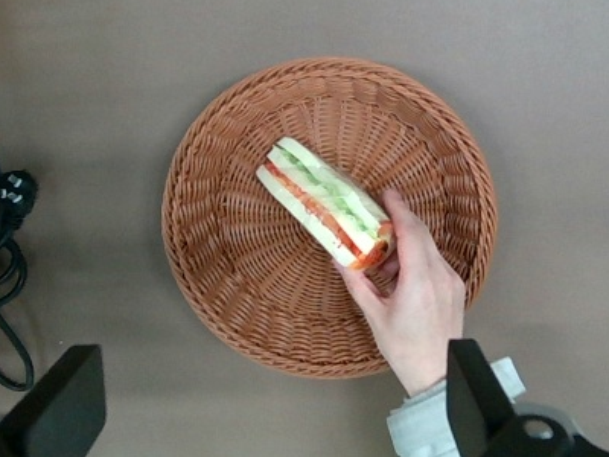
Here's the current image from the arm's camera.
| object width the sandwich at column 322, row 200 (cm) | 5.1 |
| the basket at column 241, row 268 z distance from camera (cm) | 56.9 |
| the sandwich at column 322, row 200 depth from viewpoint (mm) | 465 |
